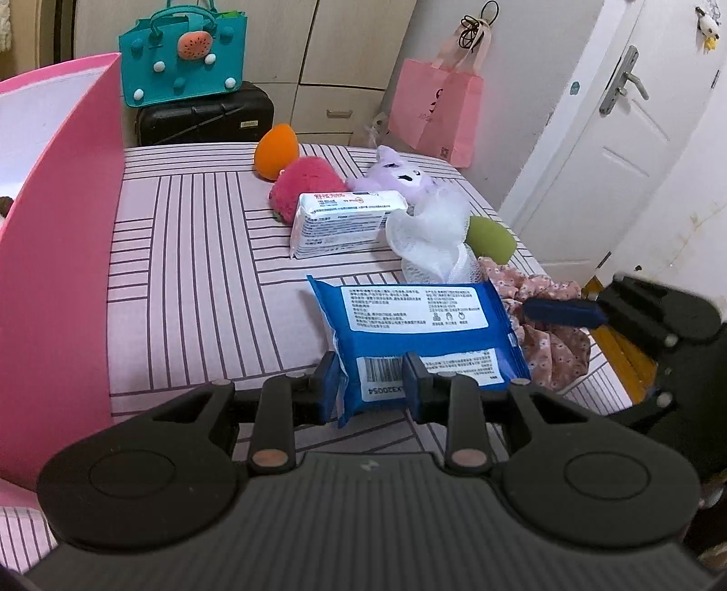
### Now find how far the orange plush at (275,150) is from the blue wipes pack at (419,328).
18.6 cm

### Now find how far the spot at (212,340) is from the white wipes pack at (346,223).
11.2 cm

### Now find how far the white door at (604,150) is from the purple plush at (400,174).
86.4 cm

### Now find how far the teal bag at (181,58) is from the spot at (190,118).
15.3 cm

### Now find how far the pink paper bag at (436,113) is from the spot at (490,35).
28.7 cm

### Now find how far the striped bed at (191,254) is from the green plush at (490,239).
22.5 cm

